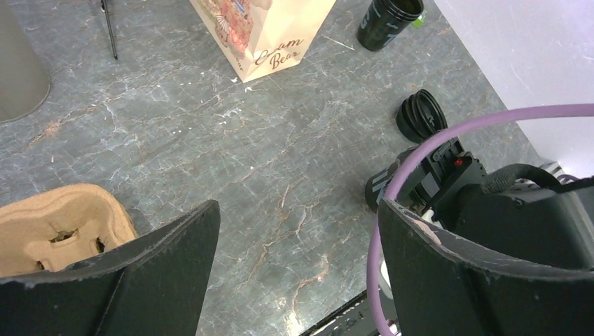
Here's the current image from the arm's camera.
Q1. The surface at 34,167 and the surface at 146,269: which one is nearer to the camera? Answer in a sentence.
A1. Looking at the surface at 34,167 and the surface at 146,269, what sits nearer the lens is the surface at 146,269.

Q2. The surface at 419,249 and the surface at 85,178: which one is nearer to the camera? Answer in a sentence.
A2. Looking at the surface at 419,249 and the surface at 85,178, what sits nearer the lens is the surface at 419,249.

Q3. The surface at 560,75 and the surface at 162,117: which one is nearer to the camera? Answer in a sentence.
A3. Looking at the surface at 560,75 and the surface at 162,117, what sits nearer the lens is the surface at 162,117.

